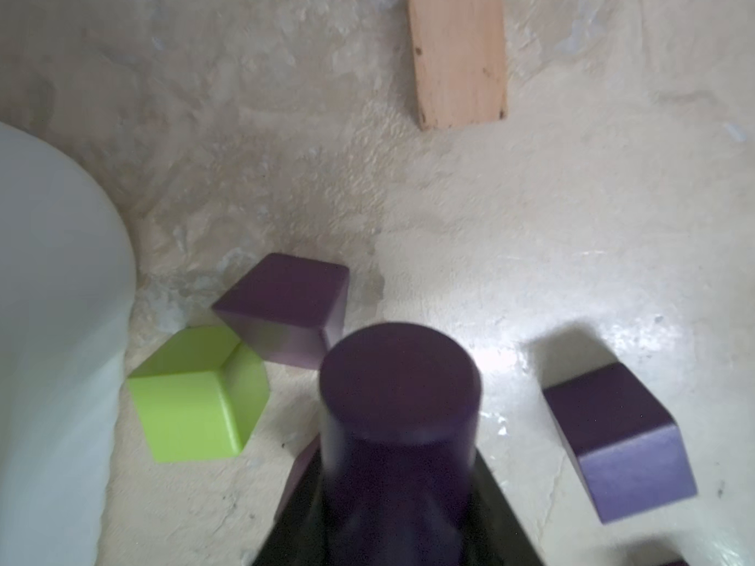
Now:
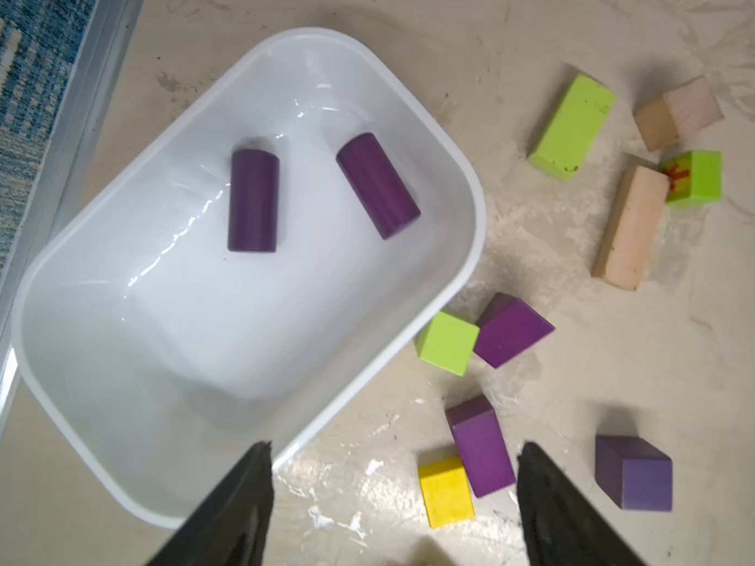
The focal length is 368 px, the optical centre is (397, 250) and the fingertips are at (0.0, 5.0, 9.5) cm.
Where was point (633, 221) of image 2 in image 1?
out of view
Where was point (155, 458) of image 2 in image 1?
out of view
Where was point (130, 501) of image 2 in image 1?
out of view
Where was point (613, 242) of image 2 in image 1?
[415, 36]
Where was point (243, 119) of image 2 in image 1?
out of view
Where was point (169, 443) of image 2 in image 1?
out of view
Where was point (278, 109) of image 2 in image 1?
out of view
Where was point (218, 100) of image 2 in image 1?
out of view
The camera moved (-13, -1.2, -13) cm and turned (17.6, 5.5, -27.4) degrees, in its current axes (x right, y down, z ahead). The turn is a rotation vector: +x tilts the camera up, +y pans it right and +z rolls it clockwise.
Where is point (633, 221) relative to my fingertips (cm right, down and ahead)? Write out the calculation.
In image 1: out of view, so can't triangulate
Estimated depth: about 24.0 cm
Right of the camera = (x - centre x) * depth / focal length = (633 - 397) * 24.0 / 368 = 15.4 cm
Down from the camera = (y - centre y) * depth / focal length = (221 - 250) * 24.0 / 368 = -1.9 cm
From the fingertips = (right, down, depth) - fingertips = (15.4, -1.9, 24.0) - (0.0, 5.0, 9.5) = (15.4, -6.9, 14.5) cm
Is that point where the fingertips would close? no
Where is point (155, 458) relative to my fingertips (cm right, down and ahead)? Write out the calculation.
In image 1: out of view, so can't triangulate
Estimated depth: about 21.1 cm
Right of the camera: about -13.8 cm
Down from the camera: about 11.2 cm
From the fingertips = (right, down, depth) - fingertips = (-13.8, 11.2, 21.1) - (0.0, 5.0, 9.5) = (-13.8, 6.2, 11.6) cm
Is that point where the fingertips would close? no
